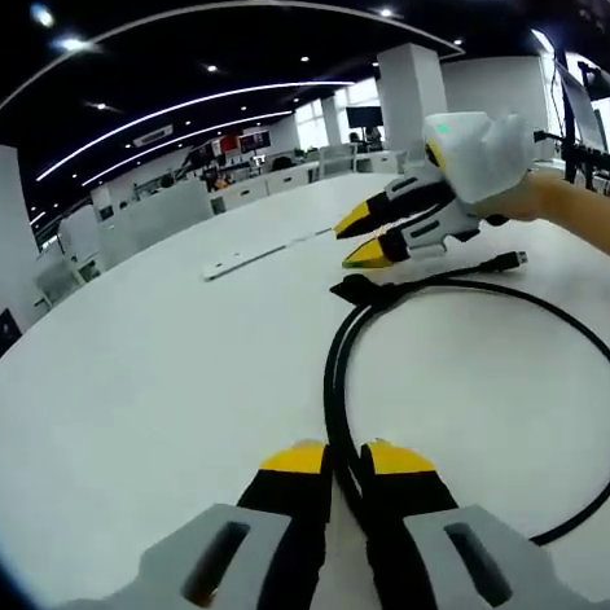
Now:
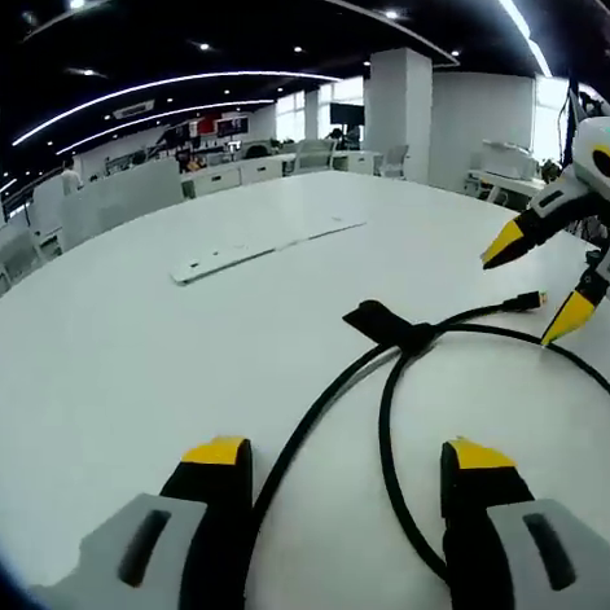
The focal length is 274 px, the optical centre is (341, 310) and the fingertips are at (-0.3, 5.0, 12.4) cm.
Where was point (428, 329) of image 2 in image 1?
[396, 289]
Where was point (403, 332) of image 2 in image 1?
[377, 294]
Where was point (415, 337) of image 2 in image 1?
[384, 296]
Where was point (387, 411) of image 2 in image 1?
[343, 368]
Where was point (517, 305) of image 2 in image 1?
[495, 265]
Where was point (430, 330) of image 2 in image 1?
[398, 290]
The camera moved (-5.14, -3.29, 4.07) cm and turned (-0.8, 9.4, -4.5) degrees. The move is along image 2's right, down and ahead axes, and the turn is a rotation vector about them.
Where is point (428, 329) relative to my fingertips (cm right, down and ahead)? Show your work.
Match in image 1: (396, 289)
Lens distortion: small
Without the rotation = (396, 289) rotated by (0.8, -9.4, 4.5) degrees = (352, 288)
Parallax in x = 352 - 428 = -76 px
Pixels from centre = 352 - 341 = 11 px
Depth = (focal length * move right - pixels from centre * move ahead) / parallax = (274 * (-5.14) - 11 * 4.07) / (-76) = (-1408.36 - 44.77) / (-76) = -1453.13 / (-76) = 19.1 cm
Right of the camera = (x - centre x) * depth / focal length = (428 - 341) * 19.1 / 274 = 6.1 cm
Down from the camera = (y - centre y) * depth / focal length = (329 - 310) * 19.1 / 274 = 1.3 cm
From the fingertips = (right, down, depth) - fingertips = (6.1, 1.3, 19.1) - (-0.3, 5.0, 12.4) = (6.4, -3.7, 6.7) cm
Would the fingertips close on that exact spot? no
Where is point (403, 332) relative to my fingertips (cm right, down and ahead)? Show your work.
Match in image 1: (377, 294)
Lens distortion: small
Without the rotation = (377, 294) rotated by (0.8, -9.4, 4.5) degrees = (333, 291)
Parallax in x = 333 - 403 = -70 px
Pixels from centre = 333 - 341 = -8 px
Depth = (focal length * move right - pixels from centre * move ahead) / parallax = (274 * (-5.14) - (-8) * 4.07) / (-70) = (-1408.36 - (-32.56)) / (-70) = -1375.8 / (-70) = 19.7 cm
Right of the camera = (x - centre x) * depth / focal length = (403 - 341) * 19.7 / 274 = 4.5 cm
Down from the camera = (y - centre y) * depth / focal length = (332 - 310) * 19.7 / 274 = 1.6 cm
From the fingertips = (right, down, depth) - fingertips = (4.5, 1.6, 19.7) - (-0.3, 5.0, 12.4) = (4.8, -3.4, 7.3) cm
Would the fingertips close on that exact spot? no
